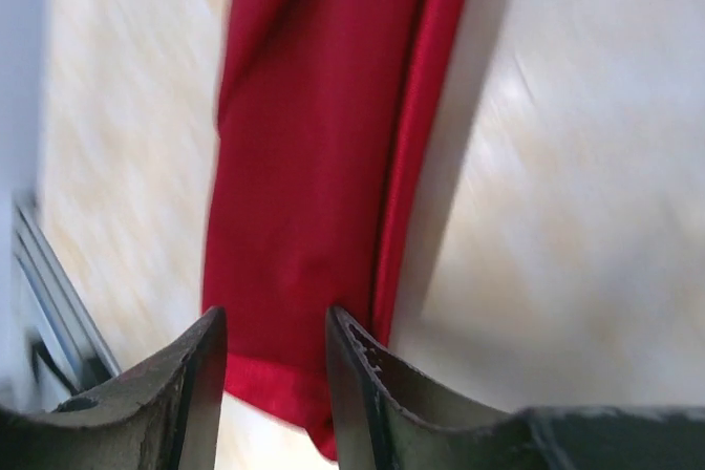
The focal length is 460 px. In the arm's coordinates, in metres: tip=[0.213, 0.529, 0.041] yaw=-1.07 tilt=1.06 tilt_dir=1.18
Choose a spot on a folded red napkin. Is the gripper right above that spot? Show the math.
Folded red napkin: at (305, 155)
Going straight down, the gripper lands at: (297, 310)
Gap right in the picture ≈ 0.004 m
Gap up in the picture ≈ 0.051 m
Picture right, in the arm's axes = (cos(yaw), sin(yaw)) = (cos(-1.07), sin(-1.07)) = (0.480, -0.877)
Picture up, in the arm's axes = (-sin(yaw), cos(yaw)) = (0.877, 0.480)
Move = gap right × picture right + gap up × picture up = 0.004 × (0.480, -0.877) + 0.051 × (0.877, 0.480) = (0.047, 0.021) m
Goal = tip + move = (0.213, 0.529) + (0.047, 0.021) = (0.260, 0.550) m
Distance to move = √(0.047² + 0.021²) = 0.051 m
Lined up (within 0.02 m)? 0.051 ≥ 0.02, so no
